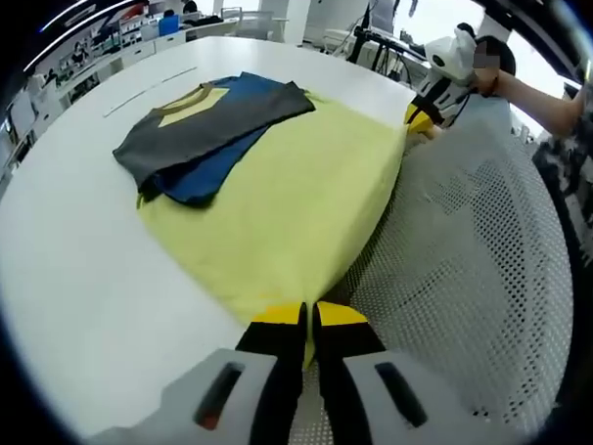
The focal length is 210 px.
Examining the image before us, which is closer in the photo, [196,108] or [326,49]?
[196,108]

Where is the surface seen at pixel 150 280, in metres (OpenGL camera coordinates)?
(-0.137, -0.054, -0.152)

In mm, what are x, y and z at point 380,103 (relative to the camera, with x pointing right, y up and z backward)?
(187, 269, -383)

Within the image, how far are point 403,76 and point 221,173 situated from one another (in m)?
2.206

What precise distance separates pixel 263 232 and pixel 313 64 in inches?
22.74

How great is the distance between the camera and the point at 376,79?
1.610 ft

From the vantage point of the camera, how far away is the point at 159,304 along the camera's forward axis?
14.3cm

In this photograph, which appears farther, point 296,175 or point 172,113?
point 172,113

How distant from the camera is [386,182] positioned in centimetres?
20.3

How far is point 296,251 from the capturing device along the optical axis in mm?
162

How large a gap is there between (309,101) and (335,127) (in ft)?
0.285

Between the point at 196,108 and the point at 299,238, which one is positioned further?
the point at 196,108

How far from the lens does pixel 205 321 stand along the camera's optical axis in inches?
5.69

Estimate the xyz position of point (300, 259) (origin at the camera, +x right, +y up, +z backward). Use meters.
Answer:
(0.003, -0.028, -0.157)

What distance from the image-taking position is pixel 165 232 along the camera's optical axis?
17.7 centimetres

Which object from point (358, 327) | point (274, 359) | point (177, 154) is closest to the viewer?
point (274, 359)

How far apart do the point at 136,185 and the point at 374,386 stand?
0.948ft

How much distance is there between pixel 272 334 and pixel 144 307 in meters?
0.143

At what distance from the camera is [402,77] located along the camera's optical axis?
4.878 ft

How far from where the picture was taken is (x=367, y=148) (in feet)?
0.892

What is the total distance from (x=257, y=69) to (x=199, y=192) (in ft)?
1.344

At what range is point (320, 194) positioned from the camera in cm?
20.4

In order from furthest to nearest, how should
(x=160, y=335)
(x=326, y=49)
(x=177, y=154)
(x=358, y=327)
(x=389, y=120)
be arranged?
(x=326, y=49), (x=389, y=120), (x=177, y=154), (x=160, y=335), (x=358, y=327)
